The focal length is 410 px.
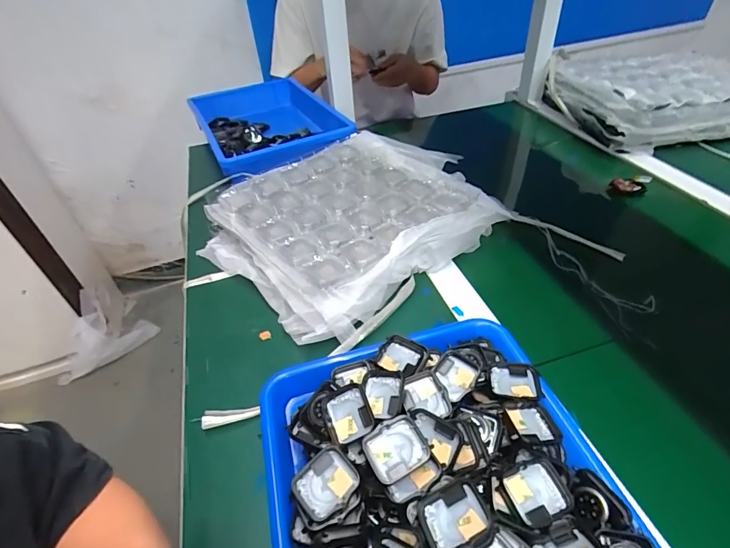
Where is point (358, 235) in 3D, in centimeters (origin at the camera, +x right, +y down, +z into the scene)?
(-0.8, -4.7, 49.4)

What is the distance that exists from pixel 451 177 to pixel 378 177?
106 millimetres

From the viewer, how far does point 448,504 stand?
0.901 ft

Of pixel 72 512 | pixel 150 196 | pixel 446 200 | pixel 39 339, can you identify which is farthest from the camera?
pixel 150 196

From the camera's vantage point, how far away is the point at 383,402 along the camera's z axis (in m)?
0.339

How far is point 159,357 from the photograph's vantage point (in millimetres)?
1367

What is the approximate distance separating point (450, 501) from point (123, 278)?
162.4 centimetres

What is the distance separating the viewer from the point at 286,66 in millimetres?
1495

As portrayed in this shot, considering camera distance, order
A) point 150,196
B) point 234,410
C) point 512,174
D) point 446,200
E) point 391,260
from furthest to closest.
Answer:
1. point 150,196
2. point 512,174
3. point 446,200
4. point 391,260
5. point 234,410

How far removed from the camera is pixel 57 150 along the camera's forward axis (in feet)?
4.351

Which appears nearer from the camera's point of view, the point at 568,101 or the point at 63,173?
the point at 568,101

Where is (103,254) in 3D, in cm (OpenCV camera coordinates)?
(-96.1, -7.2, 148.6)

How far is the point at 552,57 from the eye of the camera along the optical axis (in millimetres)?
819

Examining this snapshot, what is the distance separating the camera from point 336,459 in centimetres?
30.3

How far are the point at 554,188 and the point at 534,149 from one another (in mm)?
192

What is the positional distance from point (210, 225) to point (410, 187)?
296 millimetres

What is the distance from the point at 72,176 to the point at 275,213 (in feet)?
3.936

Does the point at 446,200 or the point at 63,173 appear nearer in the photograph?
the point at 446,200

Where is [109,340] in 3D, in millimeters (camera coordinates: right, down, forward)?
(-825, 214, 1308)

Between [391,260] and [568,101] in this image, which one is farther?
[568,101]

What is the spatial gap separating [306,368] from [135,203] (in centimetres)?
137.5

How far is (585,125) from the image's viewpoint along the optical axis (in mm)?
765

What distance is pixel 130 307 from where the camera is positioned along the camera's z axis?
1.545 meters
